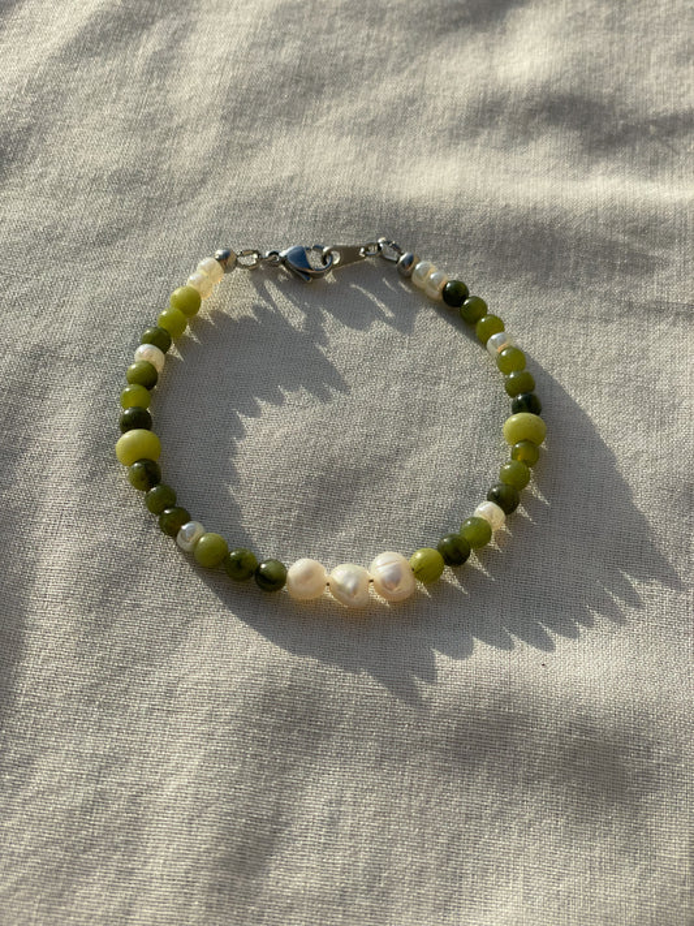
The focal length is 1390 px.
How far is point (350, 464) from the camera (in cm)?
20.2
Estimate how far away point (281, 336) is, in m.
0.213
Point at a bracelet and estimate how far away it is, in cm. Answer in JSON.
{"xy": [311, 571], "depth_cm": 19.0}
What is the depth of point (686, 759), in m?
0.183
